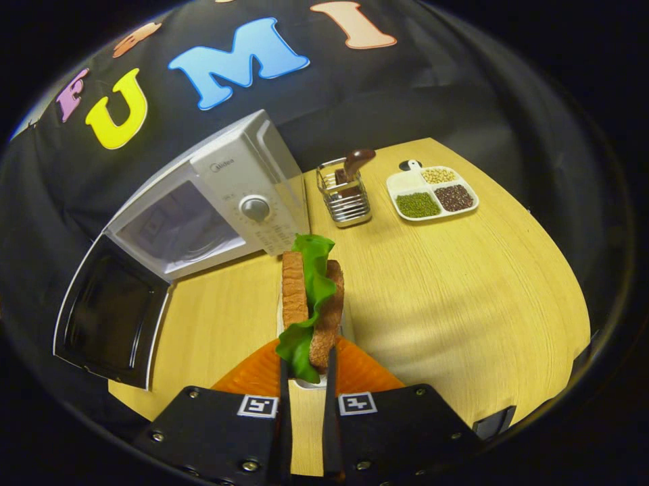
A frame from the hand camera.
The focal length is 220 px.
Checking: how far is the point at [474, 262] from my camera right now?
Answer: approximately 26.8 cm
Tell me the distance from the viewpoint to the point at [363, 370].
Answer: approximately 8.8 cm
Which object, the point at [242, 283] or the point at [254, 391], has more distance to the camera?
Answer: the point at [242, 283]
Which one is less deep in the scene, the point at [219, 369] or the point at [172, 152]?
Answer: the point at [219, 369]
